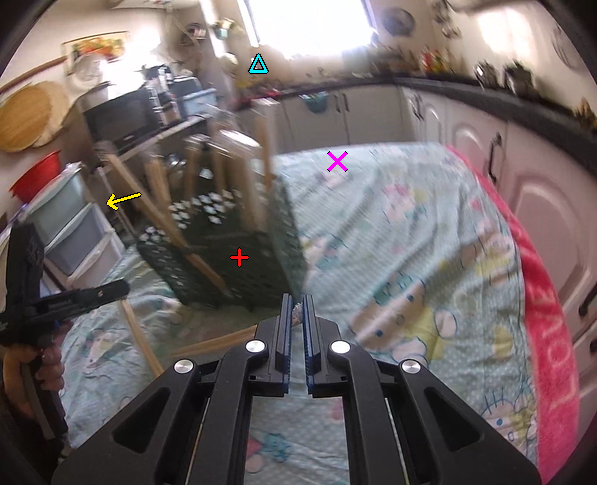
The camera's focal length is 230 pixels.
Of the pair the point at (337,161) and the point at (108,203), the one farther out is the point at (108,203).
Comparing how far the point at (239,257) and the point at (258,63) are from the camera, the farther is the point at (258,63).
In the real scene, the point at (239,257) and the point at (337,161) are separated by 40.0 cm, point to point.
